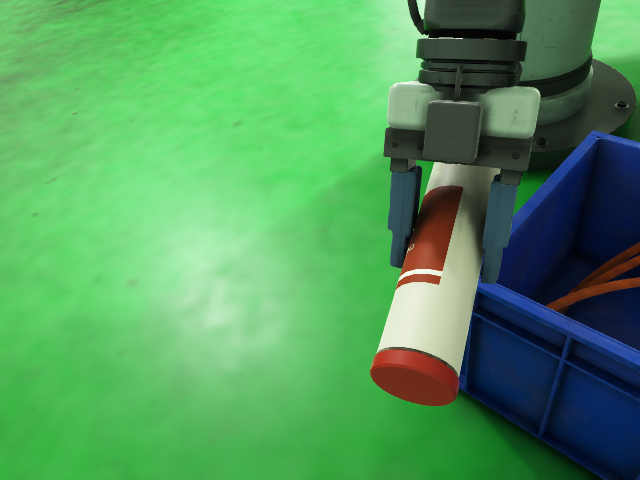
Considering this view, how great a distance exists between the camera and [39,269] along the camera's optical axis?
3.323 ft

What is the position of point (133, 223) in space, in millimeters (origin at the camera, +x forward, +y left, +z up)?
(1080, 388, 34)

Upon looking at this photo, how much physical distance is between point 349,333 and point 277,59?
1074mm

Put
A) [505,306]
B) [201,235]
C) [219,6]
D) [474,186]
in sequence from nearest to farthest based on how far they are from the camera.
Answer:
[474,186]
[505,306]
[201,235]
[219,6]

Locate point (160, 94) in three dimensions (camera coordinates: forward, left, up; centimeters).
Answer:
(152.7, 46.9, 42.8)

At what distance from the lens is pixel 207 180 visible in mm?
1158

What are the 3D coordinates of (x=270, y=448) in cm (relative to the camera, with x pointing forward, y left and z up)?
(67.7, 6.5, -27.2)

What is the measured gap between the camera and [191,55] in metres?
1.717

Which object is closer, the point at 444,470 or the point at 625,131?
the point at 444,470

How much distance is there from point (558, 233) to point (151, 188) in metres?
0.843

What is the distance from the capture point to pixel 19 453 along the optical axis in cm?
72.3

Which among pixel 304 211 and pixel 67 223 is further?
pixel 67 223

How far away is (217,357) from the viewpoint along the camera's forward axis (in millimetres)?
796

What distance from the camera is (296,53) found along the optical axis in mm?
1606

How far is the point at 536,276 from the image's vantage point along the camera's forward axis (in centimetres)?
74.2

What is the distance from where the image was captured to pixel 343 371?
2.448 feet

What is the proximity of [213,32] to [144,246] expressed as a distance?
3.669ft

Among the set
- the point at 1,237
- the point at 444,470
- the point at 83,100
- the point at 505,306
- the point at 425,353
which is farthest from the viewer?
the point at 83,100

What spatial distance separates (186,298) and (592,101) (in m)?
0.912

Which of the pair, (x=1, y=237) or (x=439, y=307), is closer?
(x=439, y=307)

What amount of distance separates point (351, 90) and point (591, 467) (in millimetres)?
1046

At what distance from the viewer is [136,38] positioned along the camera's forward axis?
1.916m

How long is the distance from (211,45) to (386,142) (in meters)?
1.573
